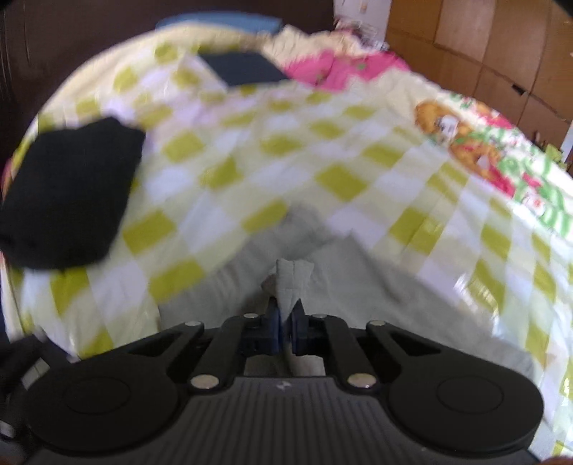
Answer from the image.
Q: How far does the camera sit from the spot at pixel x=81, y=304?
A: 0.197 m
Q: How far does the camera sit from the spot at pixel x=94, y=171?
A: 0.257 m
Q: How far does the camera sit from the spot at pixel x=60, y=327?
A: 0.180 m
Q: How far does the camera sit from the spot at pixel x=230, y=207?
A: 0.274 m
Q: How far does the camera sit from the spot at pixel x=395, y=123?
A: 0.445 m
Q: How far does the camera sit from the spot at pixel x=237, y=180?
A: 0.302 m
Q: how far apart the spot at pixel x=395, y=123 and the spot at pixel x=230, y=207
A: 0.371 m
